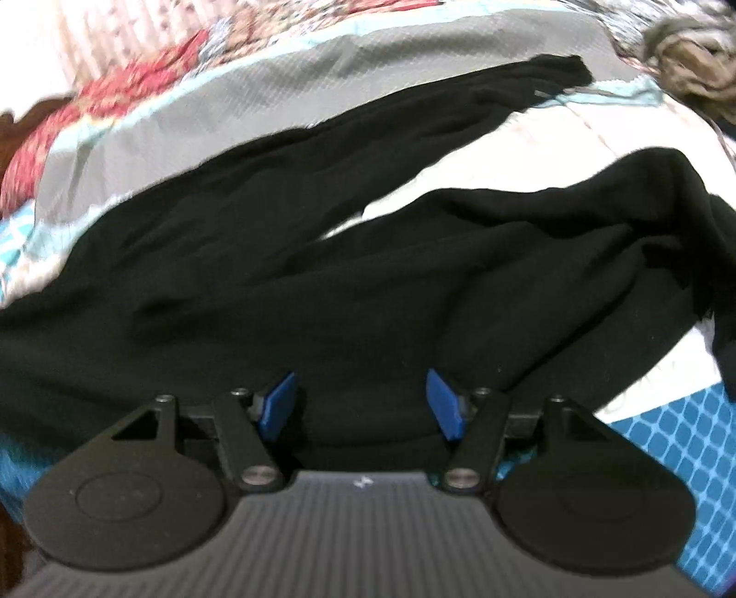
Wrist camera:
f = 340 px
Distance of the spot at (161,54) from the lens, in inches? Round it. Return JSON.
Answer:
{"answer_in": 32}
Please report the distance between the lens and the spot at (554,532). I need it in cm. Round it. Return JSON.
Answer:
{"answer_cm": 4}
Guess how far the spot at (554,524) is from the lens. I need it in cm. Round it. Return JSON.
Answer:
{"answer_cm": 4}
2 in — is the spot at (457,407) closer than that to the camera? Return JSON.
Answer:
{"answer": false}
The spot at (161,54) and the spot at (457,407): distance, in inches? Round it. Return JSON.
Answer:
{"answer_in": 53}
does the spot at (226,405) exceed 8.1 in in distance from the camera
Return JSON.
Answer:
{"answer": false}
